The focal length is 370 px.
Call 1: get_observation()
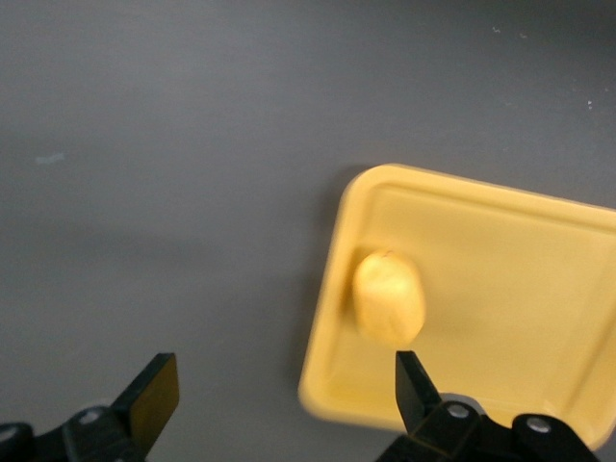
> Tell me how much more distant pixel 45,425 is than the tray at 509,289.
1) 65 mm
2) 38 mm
1) 65 mm
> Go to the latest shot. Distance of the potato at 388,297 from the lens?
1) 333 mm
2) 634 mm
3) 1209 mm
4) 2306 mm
1) 333 mm
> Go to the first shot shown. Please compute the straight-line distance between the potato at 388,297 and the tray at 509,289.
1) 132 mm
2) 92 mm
1) 132 mm
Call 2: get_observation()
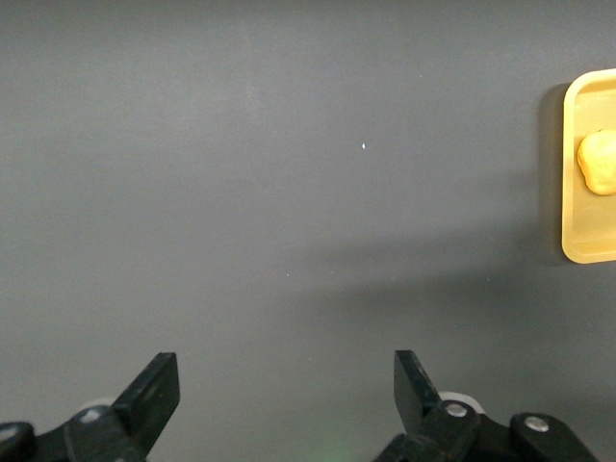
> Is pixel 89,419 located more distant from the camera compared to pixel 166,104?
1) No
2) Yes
1) No
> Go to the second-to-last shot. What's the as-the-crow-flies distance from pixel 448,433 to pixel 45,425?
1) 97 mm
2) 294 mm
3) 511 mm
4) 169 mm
3) 511 mm
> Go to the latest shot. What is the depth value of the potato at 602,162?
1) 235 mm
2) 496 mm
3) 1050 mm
2) 496 mm
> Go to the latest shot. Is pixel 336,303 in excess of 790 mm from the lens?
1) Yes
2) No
2) No
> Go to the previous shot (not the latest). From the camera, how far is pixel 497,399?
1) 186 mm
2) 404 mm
2) 404 mm
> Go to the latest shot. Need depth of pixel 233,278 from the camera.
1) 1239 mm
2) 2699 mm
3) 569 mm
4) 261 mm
3) 569 mm
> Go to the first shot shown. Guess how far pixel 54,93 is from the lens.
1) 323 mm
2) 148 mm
1) 323 mm
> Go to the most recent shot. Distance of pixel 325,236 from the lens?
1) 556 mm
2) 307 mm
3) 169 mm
1) 556 mm
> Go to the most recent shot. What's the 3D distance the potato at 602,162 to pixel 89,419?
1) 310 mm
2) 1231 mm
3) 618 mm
3) 618 mm
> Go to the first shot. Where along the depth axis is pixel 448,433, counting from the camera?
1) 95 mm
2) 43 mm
1) 95 mm
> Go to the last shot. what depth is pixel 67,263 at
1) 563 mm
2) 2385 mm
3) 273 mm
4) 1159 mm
1) 563 mm
